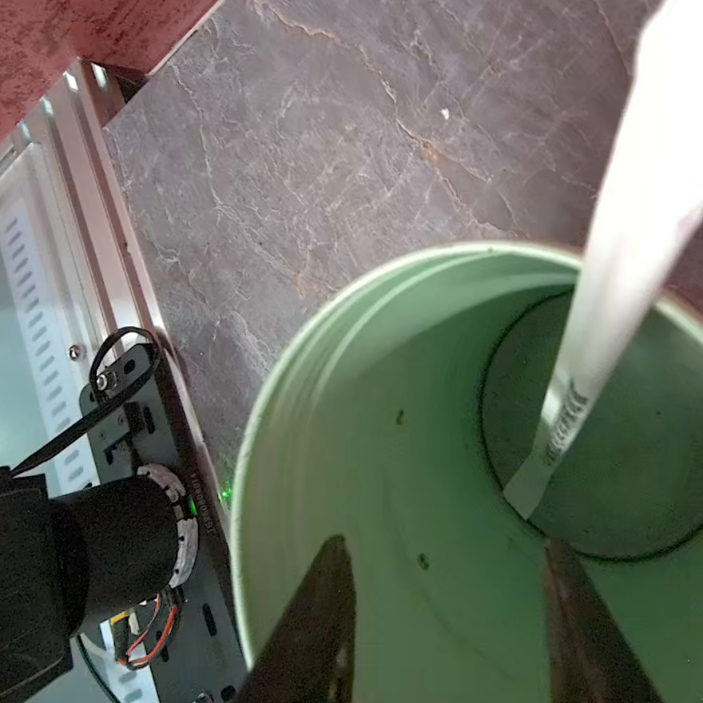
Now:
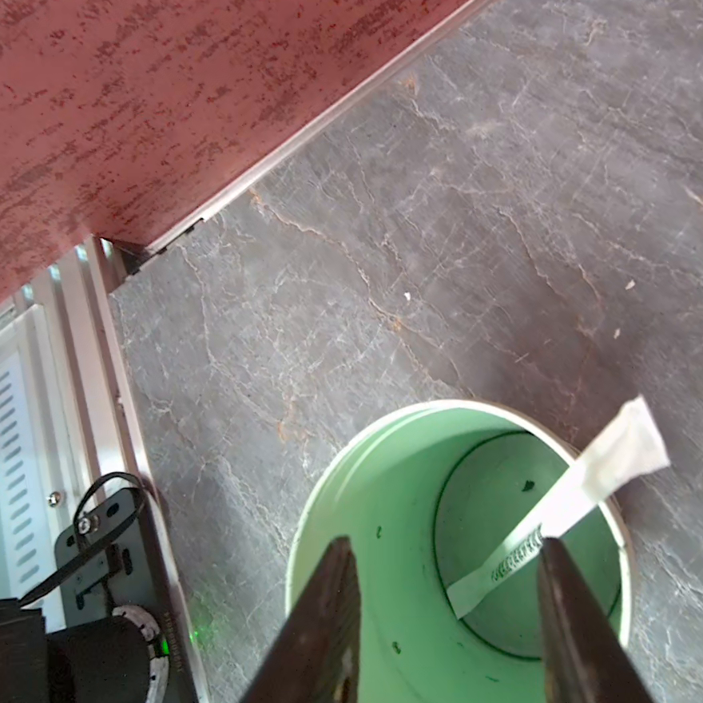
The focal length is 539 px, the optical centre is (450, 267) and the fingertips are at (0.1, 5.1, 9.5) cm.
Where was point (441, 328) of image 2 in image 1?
[490, 155]
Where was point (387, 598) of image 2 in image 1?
[413, 499]
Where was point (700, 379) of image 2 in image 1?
out of view
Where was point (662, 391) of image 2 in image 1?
out of view
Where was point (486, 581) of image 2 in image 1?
[541, 469]
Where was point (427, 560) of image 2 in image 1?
[471, 444]
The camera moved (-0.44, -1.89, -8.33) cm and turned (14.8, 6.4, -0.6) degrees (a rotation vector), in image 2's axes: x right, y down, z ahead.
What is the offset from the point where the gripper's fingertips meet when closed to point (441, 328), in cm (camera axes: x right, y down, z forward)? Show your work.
Match in image 1: (490, 155)
Lens distortion: small, but non-square pixels can throw off triangulation
Depth ≈ 35.0 cm
Right of the camera ≈ -0.6 cm
Down from the camera ≈ 3.7 cm
Offset = (right, down, depth) - fingertips = (-0.6, 3.7, 35.0) - (0.1, 5.1, 9.5) = (-0.7, -1.4, 25.5) cm
Is that point where the fingertips would close? no
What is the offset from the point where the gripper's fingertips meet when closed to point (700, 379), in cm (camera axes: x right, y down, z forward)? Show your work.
Match in image 1: out of view, so can't triangulate
Depth ≈ 29.7 cm
Right of the camera ≈ 13.8 cm
Down from the camera ≈ 5.8 cm
Offset = (right, down, depth) - fingertips = (13.8, 5.8, 29.7) - (0.1, 5.1, 9.5) = (13.7, 0.7, 20.2) cm
Is that point where the fingertips would close? no
